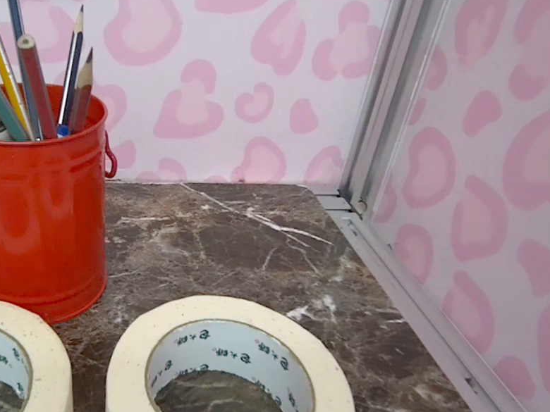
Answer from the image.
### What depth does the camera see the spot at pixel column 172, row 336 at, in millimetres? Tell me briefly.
Depth: 244 millimetres.

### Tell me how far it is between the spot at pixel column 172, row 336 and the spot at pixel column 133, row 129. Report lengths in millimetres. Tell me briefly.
Best guess: 279 millimetres.

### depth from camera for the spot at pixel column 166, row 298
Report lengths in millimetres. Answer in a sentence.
I'd say 317 millimetres.

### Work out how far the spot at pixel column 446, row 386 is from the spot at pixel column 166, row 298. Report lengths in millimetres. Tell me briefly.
179 millimetres

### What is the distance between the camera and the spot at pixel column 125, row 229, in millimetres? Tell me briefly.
Estimated at 377 millimetres.

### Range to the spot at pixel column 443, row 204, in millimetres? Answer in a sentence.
Its depth is about 480 millimetres.

